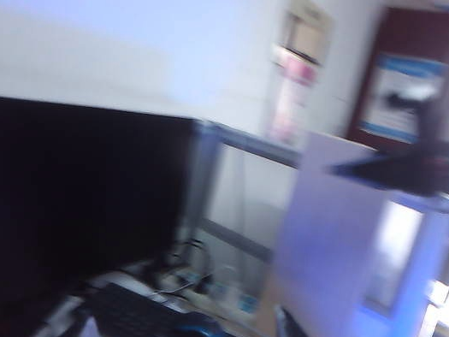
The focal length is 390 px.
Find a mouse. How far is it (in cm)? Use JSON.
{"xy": [199, 324], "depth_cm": 72.4}
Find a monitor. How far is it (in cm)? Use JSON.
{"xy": [62, 193], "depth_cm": 62.8}
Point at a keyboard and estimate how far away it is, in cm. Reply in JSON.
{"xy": [131, 318], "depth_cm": 73.8}
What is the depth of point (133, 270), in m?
0.96
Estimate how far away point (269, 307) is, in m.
0.90
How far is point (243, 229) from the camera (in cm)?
106.6
